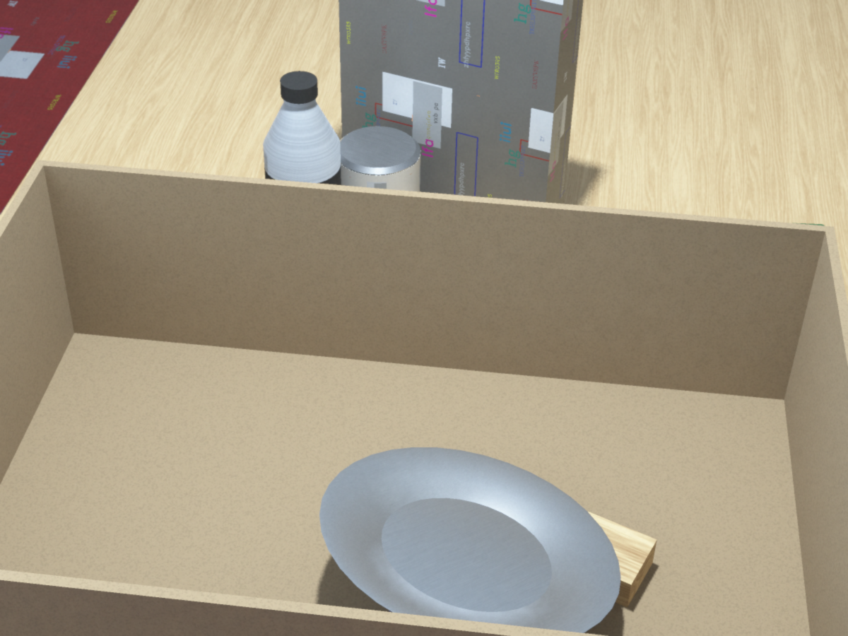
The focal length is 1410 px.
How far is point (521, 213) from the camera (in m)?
1.045
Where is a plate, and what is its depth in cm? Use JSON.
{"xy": [468, 540], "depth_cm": 95.2}
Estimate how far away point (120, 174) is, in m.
1.068
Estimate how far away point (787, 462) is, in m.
1.075
